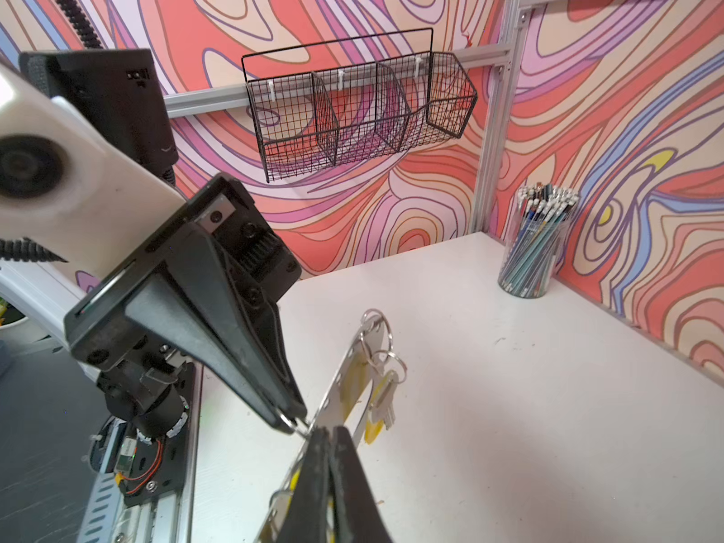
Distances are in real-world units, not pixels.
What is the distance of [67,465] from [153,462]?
5.31 inches

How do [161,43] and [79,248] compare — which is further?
[161,43]

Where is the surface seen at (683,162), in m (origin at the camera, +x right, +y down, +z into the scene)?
(0.455, -0.147, 0.497)

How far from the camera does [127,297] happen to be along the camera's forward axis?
11.6cm

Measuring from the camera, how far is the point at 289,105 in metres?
0.551

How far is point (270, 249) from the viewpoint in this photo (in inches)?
6.68

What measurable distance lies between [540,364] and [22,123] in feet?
1.939

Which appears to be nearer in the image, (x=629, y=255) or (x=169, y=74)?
(x=169, y=74)

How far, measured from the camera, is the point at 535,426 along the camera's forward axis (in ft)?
1.402

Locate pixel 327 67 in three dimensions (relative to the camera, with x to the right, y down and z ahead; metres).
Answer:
(-0.067, -0.354, 0.559)

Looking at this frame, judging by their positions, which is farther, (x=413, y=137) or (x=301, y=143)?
(x=413, y=137)

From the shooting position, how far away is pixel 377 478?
374 millimetres

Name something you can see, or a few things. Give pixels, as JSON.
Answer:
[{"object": "yellow oblong tag", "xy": [374, 431]}, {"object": "small wire ring", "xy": [287, 422]}]

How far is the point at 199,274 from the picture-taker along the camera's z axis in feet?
0.384

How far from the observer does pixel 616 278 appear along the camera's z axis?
0.604 metres

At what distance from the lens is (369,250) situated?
0.800 metres

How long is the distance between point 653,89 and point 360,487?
68.3cm

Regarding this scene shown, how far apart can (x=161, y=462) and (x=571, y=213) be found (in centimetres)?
70.7
